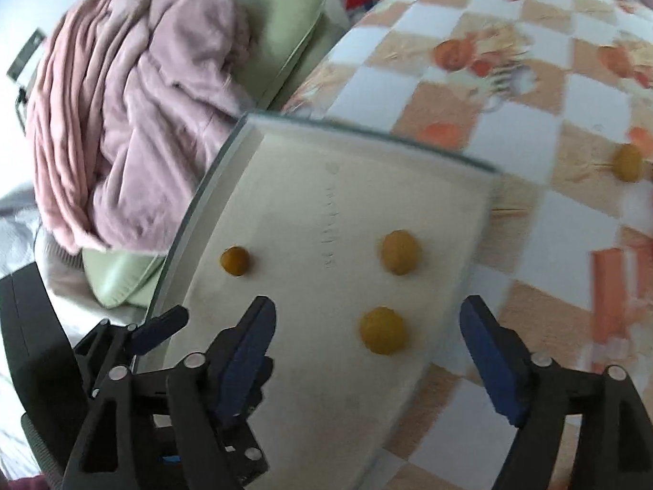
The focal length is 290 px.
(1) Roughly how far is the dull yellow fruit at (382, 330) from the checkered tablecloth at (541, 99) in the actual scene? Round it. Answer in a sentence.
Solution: As the crow flies, the dull yellow fruit at (382, 330) to the checkered tablecloth at (541, 99) is 8 in.
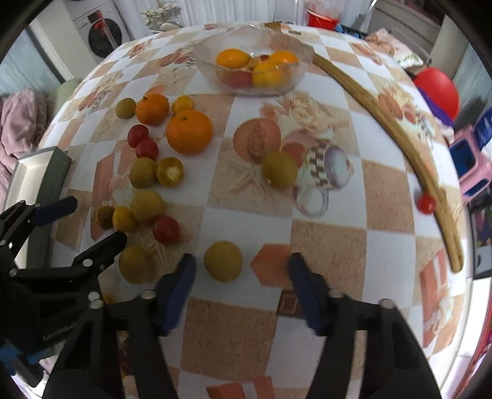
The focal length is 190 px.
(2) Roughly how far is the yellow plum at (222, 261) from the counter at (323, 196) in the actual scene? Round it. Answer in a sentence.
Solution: As the crow flies, the yellow plum at (222, 261) to the counter at (323, 196) is 3 in.
